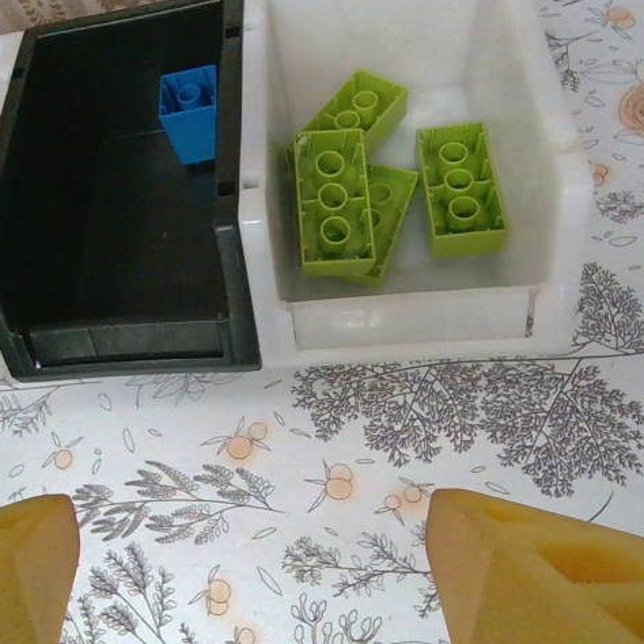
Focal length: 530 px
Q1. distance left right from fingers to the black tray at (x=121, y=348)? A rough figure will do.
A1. left by 6 centimeters

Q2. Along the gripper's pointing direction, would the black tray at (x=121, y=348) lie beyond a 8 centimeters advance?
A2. yes

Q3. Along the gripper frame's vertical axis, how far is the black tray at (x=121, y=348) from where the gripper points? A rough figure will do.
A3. down by 4 centimeters

